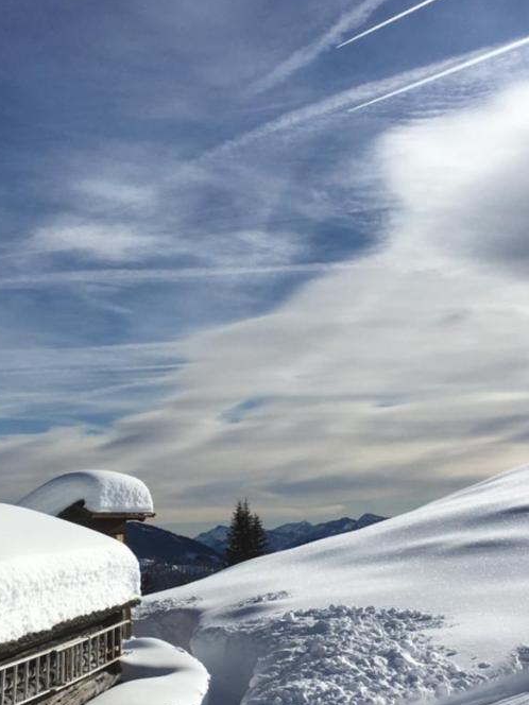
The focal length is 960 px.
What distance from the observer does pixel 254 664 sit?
56.0 feet

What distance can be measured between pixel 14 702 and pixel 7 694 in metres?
0.22

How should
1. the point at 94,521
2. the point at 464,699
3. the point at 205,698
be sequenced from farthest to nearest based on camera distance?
the point at 94,521 → the point at 205,698 → the point at 464,699

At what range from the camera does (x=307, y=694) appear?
13147 millimetres

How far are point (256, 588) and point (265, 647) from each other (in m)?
5.99

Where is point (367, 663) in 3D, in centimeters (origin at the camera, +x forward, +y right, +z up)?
(1444, 158, -478)

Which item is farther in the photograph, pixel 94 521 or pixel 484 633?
pixel 94 521

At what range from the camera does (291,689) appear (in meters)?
13.4

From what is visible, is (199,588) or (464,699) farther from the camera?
(199,588)

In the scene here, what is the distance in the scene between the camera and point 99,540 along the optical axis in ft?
59.4

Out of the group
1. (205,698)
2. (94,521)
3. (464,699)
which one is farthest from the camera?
(94,521)

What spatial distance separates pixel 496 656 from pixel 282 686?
3.44 m

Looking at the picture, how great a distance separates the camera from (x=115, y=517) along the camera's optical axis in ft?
84.3

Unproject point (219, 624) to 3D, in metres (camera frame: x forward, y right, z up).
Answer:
(19.23, -0.92, -5.59)

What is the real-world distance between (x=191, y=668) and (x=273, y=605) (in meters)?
2.39

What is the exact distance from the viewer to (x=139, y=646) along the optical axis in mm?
20351

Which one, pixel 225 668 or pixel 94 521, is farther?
pixel 94 521

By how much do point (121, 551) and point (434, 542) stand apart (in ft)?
29.4

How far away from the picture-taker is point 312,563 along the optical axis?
83.8ft

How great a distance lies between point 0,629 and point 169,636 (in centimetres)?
1224

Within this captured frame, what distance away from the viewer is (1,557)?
471 inches

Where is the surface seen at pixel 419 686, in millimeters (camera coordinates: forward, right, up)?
(13533, 2225, -4815)

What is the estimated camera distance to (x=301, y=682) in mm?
13724
